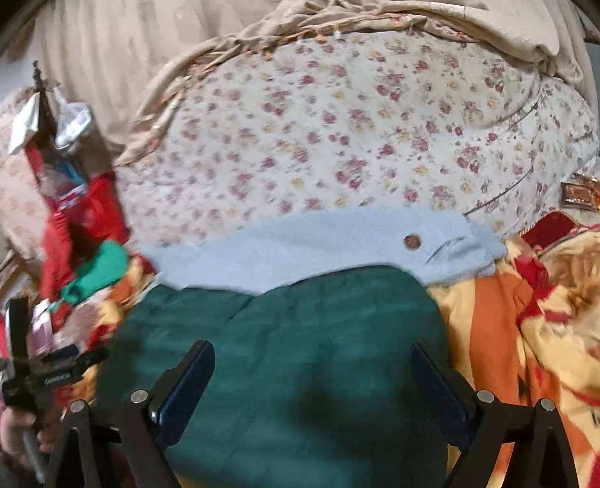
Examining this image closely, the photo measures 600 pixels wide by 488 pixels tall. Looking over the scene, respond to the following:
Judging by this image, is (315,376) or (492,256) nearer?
(315,376)

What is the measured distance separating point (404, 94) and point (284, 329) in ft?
1.65

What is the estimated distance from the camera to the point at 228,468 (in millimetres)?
134

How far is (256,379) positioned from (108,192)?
0.89m

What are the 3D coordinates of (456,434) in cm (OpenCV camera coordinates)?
(5.2, 6.1, 5.3)

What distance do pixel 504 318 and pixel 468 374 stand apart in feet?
0.37

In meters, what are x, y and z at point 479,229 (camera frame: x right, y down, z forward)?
(0.314, -0.035, 0.361)

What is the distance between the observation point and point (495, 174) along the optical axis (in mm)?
384

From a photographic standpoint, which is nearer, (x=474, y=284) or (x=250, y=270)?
(x=474, y=284)

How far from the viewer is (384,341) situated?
0.21 metres

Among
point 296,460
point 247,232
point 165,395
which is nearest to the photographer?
point 165,395

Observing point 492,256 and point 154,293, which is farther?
point 154,293

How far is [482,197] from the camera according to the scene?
1.305ft

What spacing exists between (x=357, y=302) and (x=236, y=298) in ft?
0.55

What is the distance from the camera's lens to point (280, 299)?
306 mm

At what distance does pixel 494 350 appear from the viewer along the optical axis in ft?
0.68

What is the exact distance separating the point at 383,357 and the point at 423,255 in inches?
8.95

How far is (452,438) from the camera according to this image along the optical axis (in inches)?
2.10

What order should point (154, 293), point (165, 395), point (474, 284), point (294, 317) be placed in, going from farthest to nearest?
point (154, 293), point (474, 284), point (294, 317), point (165, 395)

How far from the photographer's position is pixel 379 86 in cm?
44.0

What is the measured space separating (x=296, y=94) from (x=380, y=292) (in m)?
0.47

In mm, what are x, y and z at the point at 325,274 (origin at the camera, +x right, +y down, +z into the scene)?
(34, 40, 331)

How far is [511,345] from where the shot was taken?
0.661ft
